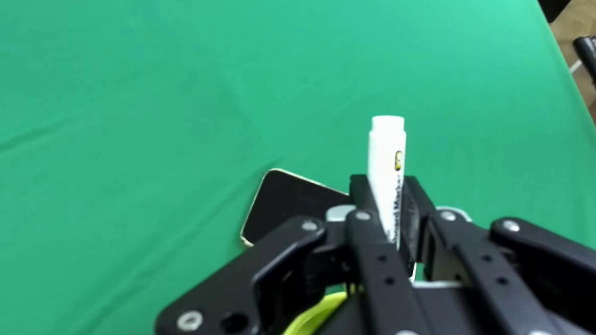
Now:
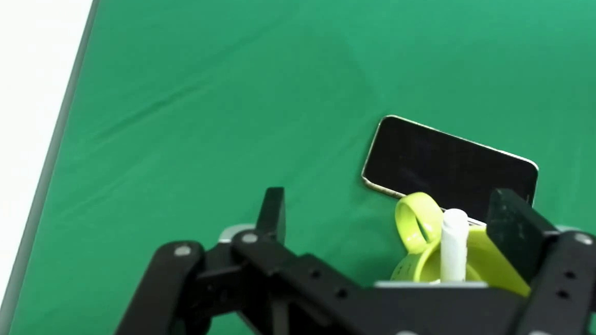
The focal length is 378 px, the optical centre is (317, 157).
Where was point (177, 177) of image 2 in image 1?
[7, 241]
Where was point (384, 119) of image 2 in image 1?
[268, 173]
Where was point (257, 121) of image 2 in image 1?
[122, 173]
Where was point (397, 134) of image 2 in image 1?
[280, 188]
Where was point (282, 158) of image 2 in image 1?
[148, 216]
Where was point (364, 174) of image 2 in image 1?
[243, 233]
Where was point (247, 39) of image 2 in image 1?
[120, 81]
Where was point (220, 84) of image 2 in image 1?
[81, 129]
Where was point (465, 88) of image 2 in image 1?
[352, 143]
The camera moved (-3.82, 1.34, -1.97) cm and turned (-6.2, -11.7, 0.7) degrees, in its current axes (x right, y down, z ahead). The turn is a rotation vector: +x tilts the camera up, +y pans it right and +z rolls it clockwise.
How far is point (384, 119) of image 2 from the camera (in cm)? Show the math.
In image 1: (268, 173)
Lens distortion: small
With the camera's turn undone = (268, 173) rotated by (6.2, 11.7, -0.7) degrees = (346, 132)
Disparity in x = 346 - 384 = -38 px
Pixels from centre = 346 - 317 = 29 px
Depth = (focal length * move right - pixels from centre * move ahead) / disparity = (378 * (-3.82) - 29 * (-1.97)) / (-38) = (-1443.96 - (-57.13)) / (-38) = -1386.83 / (-38) = 36.5 cm
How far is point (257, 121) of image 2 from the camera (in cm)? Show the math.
In image 1: (122, 173)
Lens distortion: small
With the camera's turn undone = (122, 173) rotated by (6.2, 11.7, -0.7) degrees = (211, 134)
Disparity in x = 211 - 257 = -46 px
Pixels from centre = 211 - 317 = -106 px
Depth = (focal length * move right - pixels from centre * move ahead) / disparity = (378 * (-3.82) - (-106) * (-1.97)) / (-46) = (-1443.96 - 208.82) / (-46) = -1652.78 / (-46) = 35.9 cm
